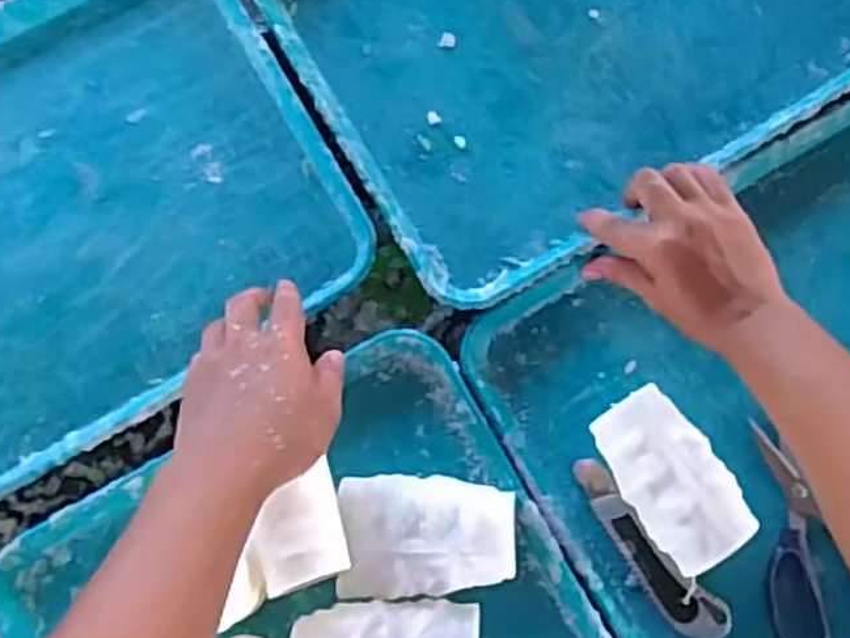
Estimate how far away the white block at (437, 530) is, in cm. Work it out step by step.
Endpoints: (345, 535), (516, 535)
Physical span ≈ 11.4 cm
Apparent span = 516 − 345 = 171 px
Focal length ≈ 830 px
Distance = focal length × physical span / apparent span = 830 × 11.4 / 171 = 55.3 cm
